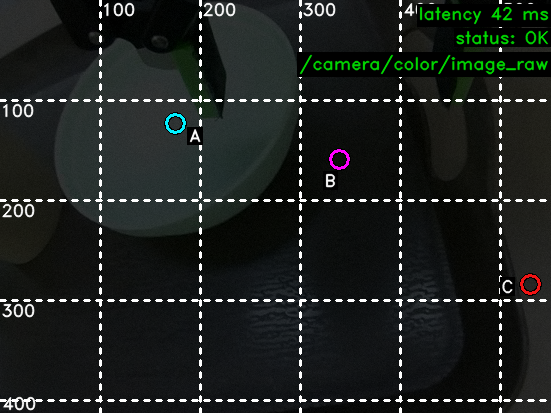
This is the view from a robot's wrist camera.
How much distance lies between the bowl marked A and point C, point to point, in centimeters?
17.5
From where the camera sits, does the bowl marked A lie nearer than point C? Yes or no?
no
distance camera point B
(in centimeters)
19.5
